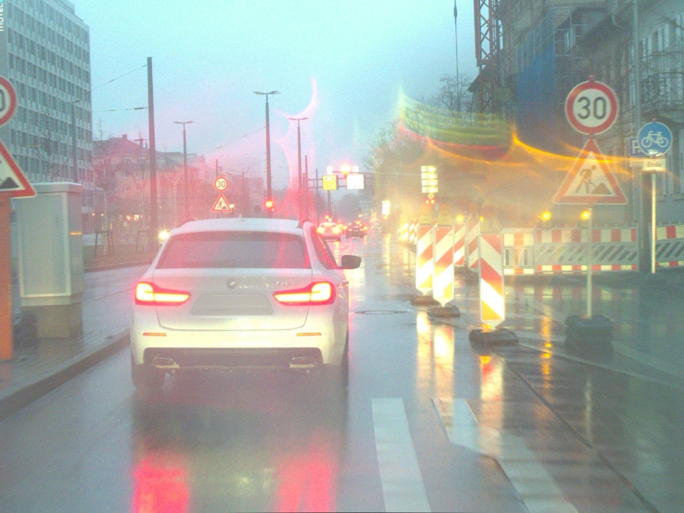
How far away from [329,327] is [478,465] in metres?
6.29

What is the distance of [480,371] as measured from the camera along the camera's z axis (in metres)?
17.1

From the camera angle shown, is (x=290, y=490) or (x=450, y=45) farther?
(x=450, y=45)

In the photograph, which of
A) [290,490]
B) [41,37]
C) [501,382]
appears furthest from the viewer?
[501,382]

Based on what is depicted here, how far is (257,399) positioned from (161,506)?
109 centimetres

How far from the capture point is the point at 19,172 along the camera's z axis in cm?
1581

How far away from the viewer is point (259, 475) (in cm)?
1106

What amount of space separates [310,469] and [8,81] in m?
6.75

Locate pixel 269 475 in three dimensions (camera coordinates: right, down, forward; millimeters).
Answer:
(-544, 1633, 11024)

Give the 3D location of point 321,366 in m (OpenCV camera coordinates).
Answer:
(-0.16, 0.83, 11.17)

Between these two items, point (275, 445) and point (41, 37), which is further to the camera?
point (41, 37)

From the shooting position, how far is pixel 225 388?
440 inches

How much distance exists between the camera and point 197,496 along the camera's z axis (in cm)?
1101

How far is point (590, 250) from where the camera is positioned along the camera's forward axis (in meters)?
29.8

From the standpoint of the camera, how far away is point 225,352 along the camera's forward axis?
11.1m

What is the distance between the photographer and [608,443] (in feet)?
83.7

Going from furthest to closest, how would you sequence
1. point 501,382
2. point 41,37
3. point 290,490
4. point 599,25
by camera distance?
point 599,25 > point 501,382 > point 41,37 > point 290,490

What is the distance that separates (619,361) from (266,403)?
19.6 meters

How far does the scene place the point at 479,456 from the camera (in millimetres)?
17123

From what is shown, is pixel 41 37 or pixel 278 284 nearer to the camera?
pixel 278 284

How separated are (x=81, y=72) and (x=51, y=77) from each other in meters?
0.31

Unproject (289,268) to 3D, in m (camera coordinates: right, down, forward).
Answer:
(-0.40, 0.09, 11.16)

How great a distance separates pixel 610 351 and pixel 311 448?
1959cm
